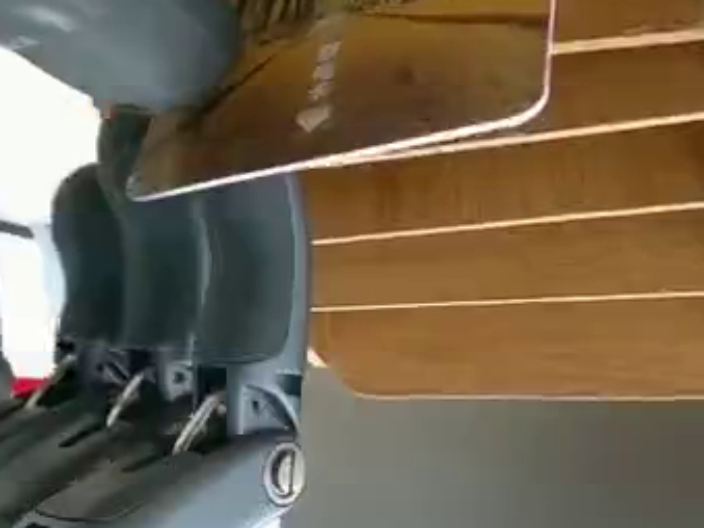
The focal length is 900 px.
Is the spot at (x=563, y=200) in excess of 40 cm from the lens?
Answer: No
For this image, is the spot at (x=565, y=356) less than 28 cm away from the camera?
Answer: Yes
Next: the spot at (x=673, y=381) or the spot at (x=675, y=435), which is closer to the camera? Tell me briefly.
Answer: Should be the spot at (x=673, y=381).
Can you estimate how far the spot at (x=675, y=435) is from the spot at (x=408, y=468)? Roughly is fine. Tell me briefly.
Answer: Roughly 8 cm in a straight line.
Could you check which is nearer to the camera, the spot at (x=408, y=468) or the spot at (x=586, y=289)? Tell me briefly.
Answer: The nearer one is the spot at (x=586, y=289).
